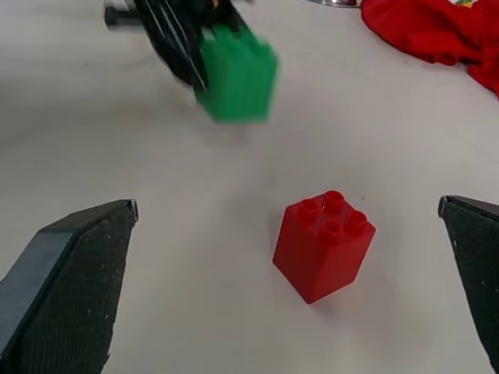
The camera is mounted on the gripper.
<question>How broad is the red cube?</question>
<answer>around 4.9cm</answer>
